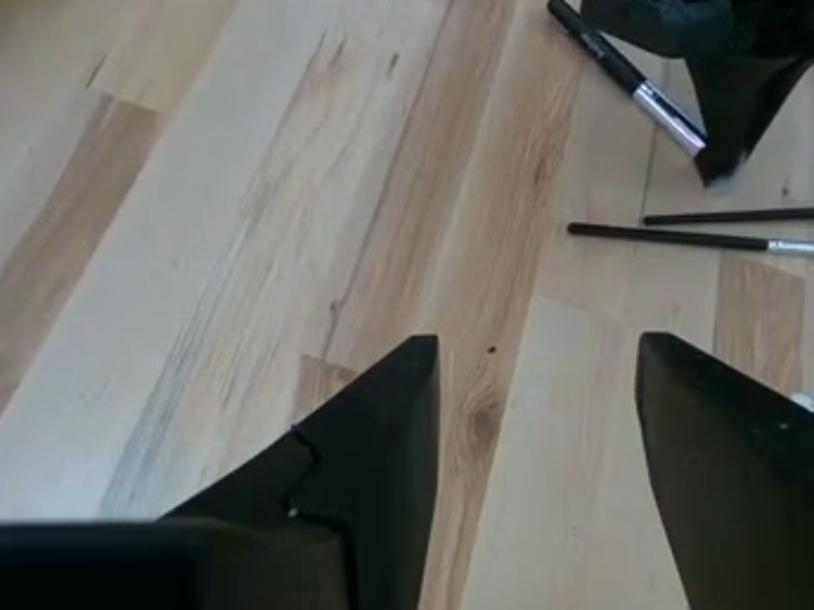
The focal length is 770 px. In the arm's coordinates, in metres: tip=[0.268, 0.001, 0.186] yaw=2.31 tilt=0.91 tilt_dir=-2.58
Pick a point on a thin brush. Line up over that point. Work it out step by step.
Thin brush: at (630, 72)
Where the gripper would land: (390, 571)
Offset right in the picture ≈ 0.110 m
Offset up in the picture ≈ 0.245 m
Picture right, in the arm's axes = (cos(yaw), sin(yaw)) = (cos(2.31), sin(2.31)) = (-0.674, 0.739)
Picture up, in the arm's axes = (-sin(yaw), cos(yaw)) = (-0.739, -0.674)
Move = offset right × picture right + offset up × picture up = 0.110 × (-0.674, 0.739) + 0.245 × (-0.739, -0.674) = (-0.255, -0.084) m
Target = tip + move = (0.268, 0.001) + (-0.255, -0.084) = (0.013, -0.083) m
Length of the move = √((-0.255)² + (-0.084)²) = 0.268 m
Lined up before the move (within 0.02 m)? 0.268 ≥ 0.02, so no
